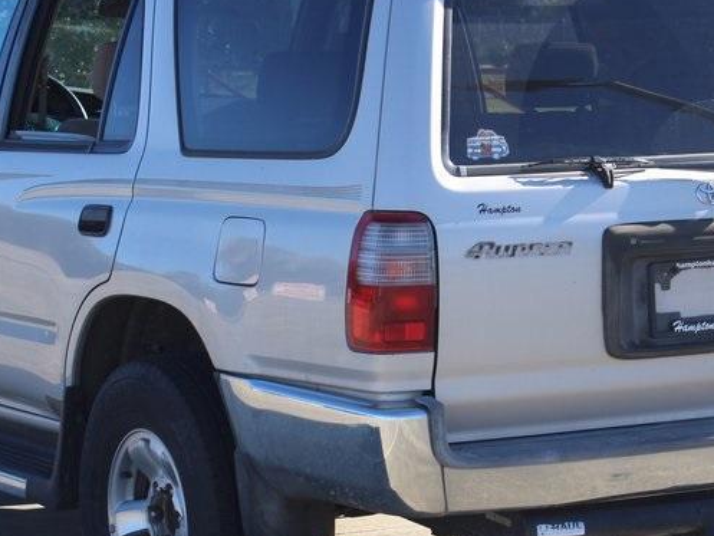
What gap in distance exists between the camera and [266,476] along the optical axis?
5.06 m

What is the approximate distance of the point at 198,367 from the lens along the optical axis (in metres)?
5.45

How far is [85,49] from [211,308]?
1556mm

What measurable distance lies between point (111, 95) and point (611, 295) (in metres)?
1.77

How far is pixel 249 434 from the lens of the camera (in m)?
5.08

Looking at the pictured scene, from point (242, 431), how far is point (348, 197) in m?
0.70

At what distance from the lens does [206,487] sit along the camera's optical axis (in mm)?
5211

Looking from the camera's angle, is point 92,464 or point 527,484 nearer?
point 527,484

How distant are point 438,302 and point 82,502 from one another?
1519 mm

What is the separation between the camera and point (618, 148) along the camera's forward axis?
5078mm

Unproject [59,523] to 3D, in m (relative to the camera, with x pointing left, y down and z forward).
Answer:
(1.10, 0.95, 7.40)

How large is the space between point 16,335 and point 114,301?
1.78 ft

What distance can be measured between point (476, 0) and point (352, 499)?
4.24ft

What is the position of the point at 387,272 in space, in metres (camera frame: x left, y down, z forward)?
(-0.07, 0.01, 4.73)

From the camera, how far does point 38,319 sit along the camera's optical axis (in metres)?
5.96

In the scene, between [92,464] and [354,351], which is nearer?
[354,351]

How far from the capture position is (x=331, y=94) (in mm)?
5117

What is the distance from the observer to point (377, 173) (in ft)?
15.8

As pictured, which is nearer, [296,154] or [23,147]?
[296,154]

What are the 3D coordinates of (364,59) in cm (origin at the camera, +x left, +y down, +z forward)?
(-2, -52, 498)

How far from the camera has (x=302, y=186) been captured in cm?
502
